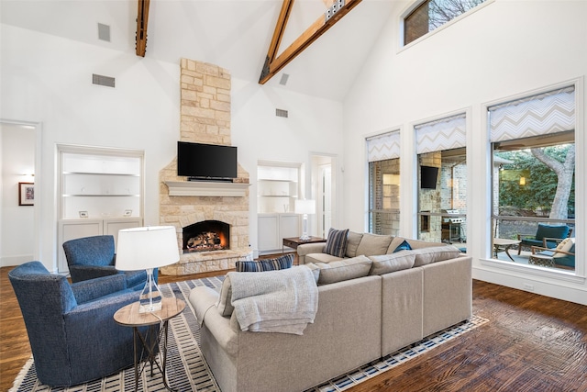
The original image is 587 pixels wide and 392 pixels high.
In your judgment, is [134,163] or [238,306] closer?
[238,306]

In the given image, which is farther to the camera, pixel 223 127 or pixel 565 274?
pixel 223 127

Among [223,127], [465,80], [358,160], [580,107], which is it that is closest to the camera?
[580,107]

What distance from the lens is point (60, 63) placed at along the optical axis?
4.61m

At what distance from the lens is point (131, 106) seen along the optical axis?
5141 millimetres

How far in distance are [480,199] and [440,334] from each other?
2.77 metres

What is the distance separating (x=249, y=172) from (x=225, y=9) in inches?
119

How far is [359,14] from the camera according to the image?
5.95 m

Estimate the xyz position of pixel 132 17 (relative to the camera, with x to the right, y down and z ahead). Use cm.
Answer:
(-266, -295, 475)

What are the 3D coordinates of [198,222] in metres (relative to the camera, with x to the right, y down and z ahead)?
(-1.92, 0.54, 5.79)

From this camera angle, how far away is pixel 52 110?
4578 millimetres

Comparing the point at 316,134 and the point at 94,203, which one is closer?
the point at 94,203

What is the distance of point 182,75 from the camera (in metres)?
5.52

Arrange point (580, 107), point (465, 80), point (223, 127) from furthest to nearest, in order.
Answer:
point (223, 127)
point (465, 80)
point (580, 107)

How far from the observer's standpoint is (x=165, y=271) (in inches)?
196

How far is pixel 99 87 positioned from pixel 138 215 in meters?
2.37

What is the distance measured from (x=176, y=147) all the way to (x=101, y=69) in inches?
67.7

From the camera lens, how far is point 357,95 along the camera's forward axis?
279 inches

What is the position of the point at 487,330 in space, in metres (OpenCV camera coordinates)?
(1.94, 1.34, 2.87)

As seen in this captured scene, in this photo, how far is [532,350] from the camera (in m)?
2.50

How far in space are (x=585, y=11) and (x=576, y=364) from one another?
409cm

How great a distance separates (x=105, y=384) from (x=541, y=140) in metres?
5.67

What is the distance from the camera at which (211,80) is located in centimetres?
580
